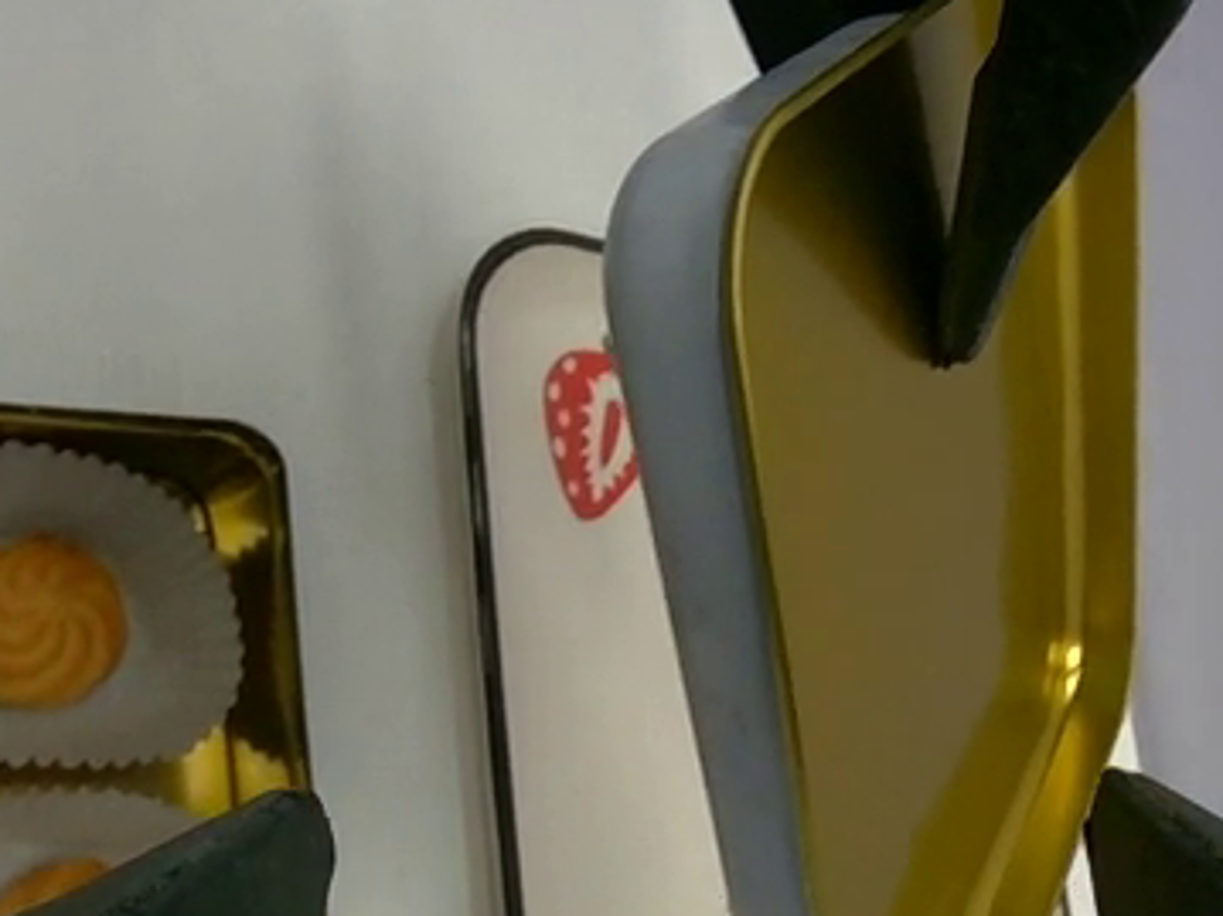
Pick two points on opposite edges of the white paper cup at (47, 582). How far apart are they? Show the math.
True size ≈ 7.2 cm
Endpoints: (47, 447), (47, 764)
Size in pixels = 764 - 447 = 317 px
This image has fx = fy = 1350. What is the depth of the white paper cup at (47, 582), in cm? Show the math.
Depth = focal length · true size / size in pixels = 1350 · 7.2 / 317 = 30.7 cm
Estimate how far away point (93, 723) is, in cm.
31.7
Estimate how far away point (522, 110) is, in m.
0.458
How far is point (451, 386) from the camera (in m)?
0.420
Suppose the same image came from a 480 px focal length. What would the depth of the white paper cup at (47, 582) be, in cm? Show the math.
Depth = focal length · true size / size in pixels = 480 · 7.2 / 317 = 10.9 cm
